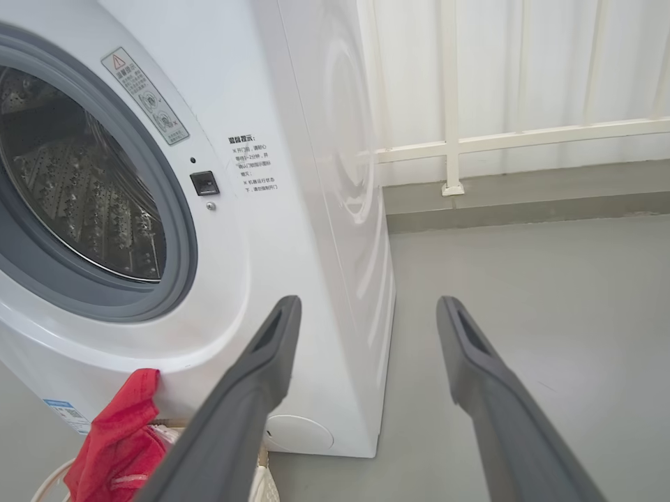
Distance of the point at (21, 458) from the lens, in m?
0.705 m

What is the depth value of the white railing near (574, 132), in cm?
107.8 cm

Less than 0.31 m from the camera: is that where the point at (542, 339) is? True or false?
False

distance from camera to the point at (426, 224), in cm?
119.1 cm

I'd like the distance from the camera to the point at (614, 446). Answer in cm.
46.5 cm

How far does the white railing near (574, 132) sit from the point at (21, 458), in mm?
1714 mm

